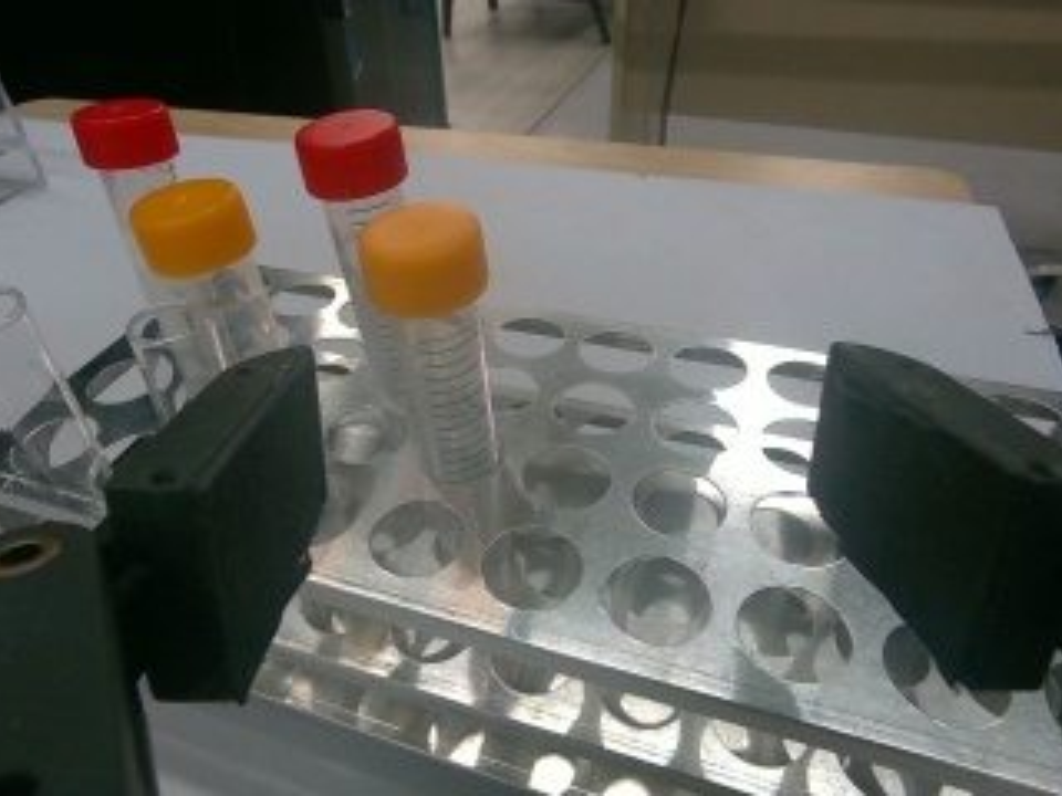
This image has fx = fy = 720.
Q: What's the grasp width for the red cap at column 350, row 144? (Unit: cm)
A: Roughly 1.9 centimeters.
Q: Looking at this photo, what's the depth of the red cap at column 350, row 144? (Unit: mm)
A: Roughly 135 millimeters.
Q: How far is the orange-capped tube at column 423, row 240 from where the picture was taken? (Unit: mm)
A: Roughly 116 millimeters.
